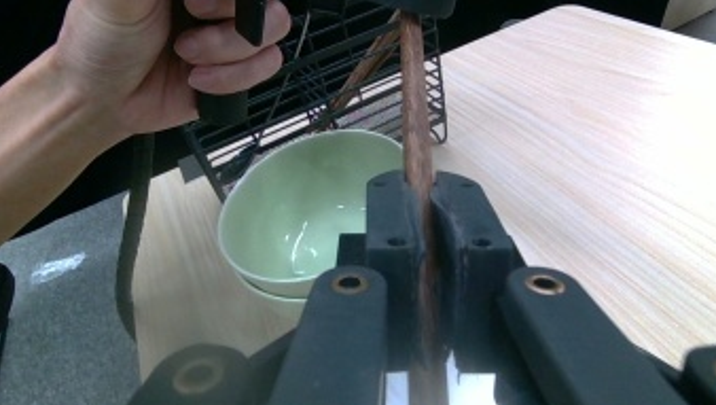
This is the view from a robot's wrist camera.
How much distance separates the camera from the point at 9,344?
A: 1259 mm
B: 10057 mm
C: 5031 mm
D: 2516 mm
A
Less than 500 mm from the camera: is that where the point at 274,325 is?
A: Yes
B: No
A
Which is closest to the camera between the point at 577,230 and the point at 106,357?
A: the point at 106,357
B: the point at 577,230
B
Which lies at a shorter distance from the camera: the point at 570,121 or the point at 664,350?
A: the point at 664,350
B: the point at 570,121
A
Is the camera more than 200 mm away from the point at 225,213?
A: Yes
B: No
A
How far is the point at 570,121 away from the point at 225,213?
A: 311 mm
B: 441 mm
A
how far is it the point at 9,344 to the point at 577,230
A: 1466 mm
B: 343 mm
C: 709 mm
A
